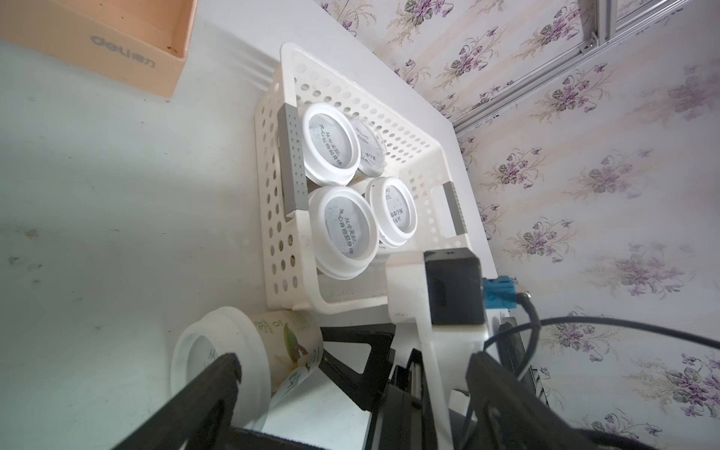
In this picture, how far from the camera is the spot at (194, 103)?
22.2 centimeters
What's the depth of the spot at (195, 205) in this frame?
19.9 centimeters
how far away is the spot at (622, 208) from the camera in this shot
61.4 centimeters
